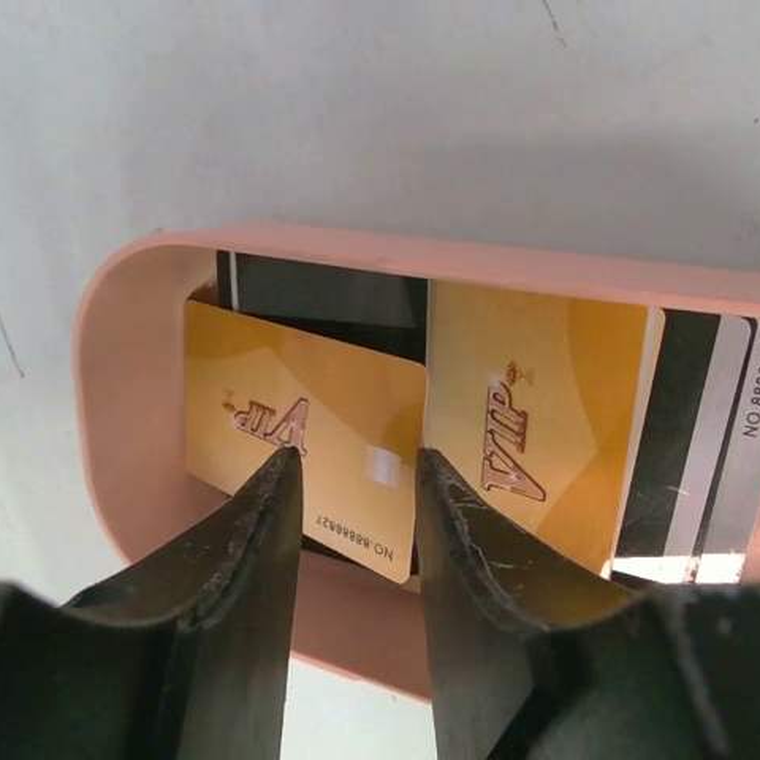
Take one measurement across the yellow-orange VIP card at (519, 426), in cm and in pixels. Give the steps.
Physical size ≈ 4.3 cm
Endpoints: (427, 415), (637, 441)
Apparent size = √((637 − 427)² + (441 − 415)²) = 212 px
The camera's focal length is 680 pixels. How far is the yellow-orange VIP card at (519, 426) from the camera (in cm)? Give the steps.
Depth = focal length × physical size / apparent size = 680 × 4.3 / 212 = 13.8 cm
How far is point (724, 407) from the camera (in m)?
0.136
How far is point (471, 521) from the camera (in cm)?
9.9
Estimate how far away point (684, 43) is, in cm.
13.3
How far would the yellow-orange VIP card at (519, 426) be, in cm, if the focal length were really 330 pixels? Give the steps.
Depth = focal length × physical size / apparent size = 330 × 4.3 / 212 = 6.7 cm
